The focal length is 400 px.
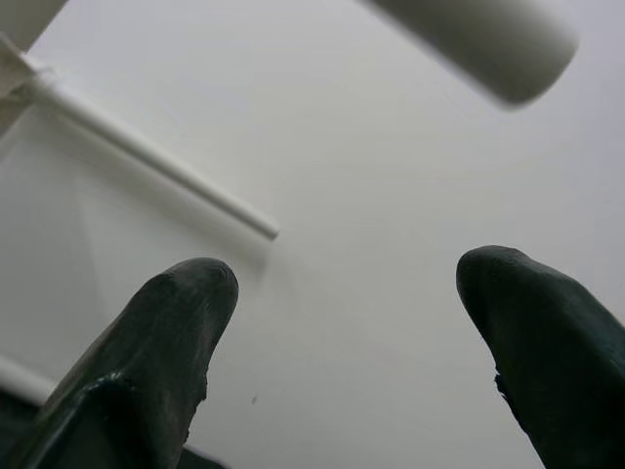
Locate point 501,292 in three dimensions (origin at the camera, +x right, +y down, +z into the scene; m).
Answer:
(0.040, 0.014, 0.084)

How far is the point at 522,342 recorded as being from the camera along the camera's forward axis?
7.6cm

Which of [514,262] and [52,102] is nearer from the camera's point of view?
[514,262]

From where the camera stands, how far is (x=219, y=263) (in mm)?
96

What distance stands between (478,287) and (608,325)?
0.103 ft

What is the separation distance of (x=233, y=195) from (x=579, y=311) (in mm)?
520

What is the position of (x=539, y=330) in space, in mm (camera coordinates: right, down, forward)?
(41, 19, 72)

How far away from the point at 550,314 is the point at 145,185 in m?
0.553

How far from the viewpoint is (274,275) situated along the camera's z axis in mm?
598

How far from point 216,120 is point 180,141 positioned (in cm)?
5.7

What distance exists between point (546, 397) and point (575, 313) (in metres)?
0.016

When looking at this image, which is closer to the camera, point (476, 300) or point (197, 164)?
point (476, 300)

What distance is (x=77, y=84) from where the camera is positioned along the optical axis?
0.508 metres

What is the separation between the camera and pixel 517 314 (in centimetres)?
7.9

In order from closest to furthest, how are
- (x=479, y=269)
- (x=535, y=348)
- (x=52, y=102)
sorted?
(x=535, y=348), (x=479, y=269), (x=52, y=102)

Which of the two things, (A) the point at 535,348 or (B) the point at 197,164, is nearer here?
(A) the point at 535,348

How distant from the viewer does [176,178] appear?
0.539m

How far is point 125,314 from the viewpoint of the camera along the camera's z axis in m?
0.066

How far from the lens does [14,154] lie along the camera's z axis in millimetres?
517

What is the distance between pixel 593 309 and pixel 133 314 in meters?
0.078

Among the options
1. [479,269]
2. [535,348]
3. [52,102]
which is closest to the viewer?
[535,348]

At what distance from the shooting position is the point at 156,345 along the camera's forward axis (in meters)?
0.062

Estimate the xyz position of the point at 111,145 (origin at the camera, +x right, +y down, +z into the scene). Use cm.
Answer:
(-27.1, -11.3, 52.5)
